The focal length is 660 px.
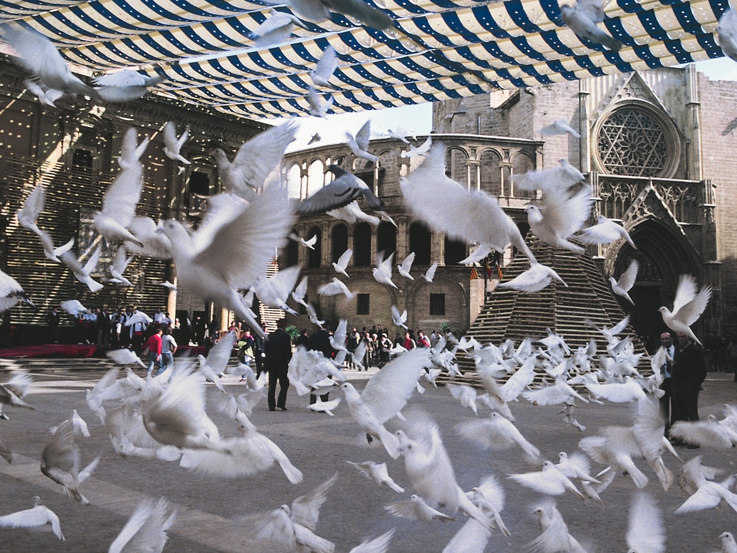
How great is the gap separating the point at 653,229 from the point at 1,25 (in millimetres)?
36715

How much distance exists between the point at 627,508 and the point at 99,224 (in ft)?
13.8

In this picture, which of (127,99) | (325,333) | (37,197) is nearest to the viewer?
(127,99)

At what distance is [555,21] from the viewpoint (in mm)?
8709

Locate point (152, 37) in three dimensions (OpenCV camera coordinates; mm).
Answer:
(-3483, -3865, 10495)

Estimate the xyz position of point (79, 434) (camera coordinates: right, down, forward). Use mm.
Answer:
(-2941, 1597, 6866)

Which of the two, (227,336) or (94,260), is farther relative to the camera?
(94,260)

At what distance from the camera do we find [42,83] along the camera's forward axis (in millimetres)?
4108

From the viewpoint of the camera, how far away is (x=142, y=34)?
10242 mm

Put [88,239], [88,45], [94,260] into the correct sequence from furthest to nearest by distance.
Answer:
1. [88,239]
2. [88,45]
3. [94,260]

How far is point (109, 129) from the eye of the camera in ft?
74.6

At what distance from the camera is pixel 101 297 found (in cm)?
2278

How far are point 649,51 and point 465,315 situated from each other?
86.1 feet

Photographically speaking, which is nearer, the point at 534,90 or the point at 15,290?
the point at 15,290

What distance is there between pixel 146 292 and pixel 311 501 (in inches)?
856

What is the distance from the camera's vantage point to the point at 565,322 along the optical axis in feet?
60.5

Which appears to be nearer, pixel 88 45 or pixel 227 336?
pixel 227 336

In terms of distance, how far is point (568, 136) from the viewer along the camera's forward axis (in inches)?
1299

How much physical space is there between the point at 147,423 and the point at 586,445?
10.9 ft

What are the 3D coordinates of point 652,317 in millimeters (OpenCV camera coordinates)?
(15510, 2171, 35553)

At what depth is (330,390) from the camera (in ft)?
39.6

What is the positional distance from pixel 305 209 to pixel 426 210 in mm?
816

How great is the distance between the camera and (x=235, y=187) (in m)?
3.67
